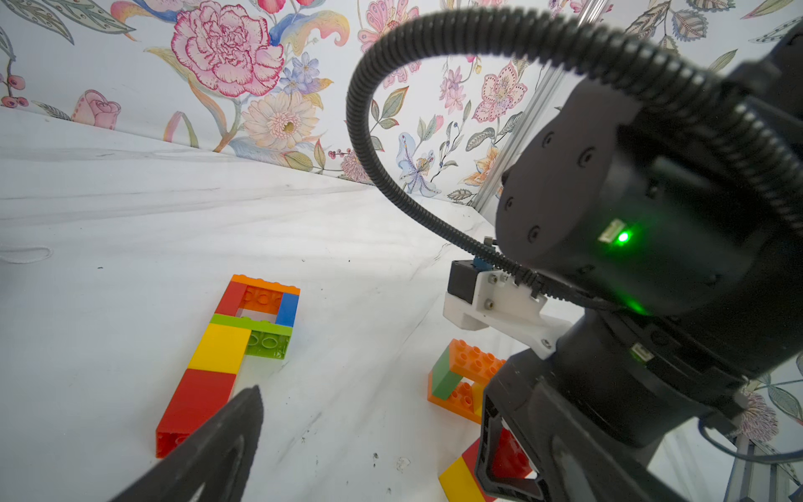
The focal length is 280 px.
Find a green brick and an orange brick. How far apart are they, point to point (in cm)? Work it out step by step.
Green brick: at (444, 379), depth ≈ 26.8 cm
Orange brick: at (475, 364), depth ≈ 26.3 cm
Gap in the image plane ≈ 3.1 cm
Depth gap = 26.8 - 26.3 = 0.5 cm
Distance = √(gap in the image plane² + depth gap²) = √(3.1² + 0.5²) = 3.1 cm
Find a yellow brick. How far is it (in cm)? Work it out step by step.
Location: (218, 354)
Opposite edges: (216, 371), (222, 325)
Span in the image = √((222 - 216)² + (371 - 325)²) = 46 px
Physical span ≈ 3.4 cm
Distance = focal length × physical span / span in the image = 280 × 3.4 / 46 = 20.7 cm
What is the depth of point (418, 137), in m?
0.733
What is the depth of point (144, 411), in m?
0.190
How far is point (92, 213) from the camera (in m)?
0.296
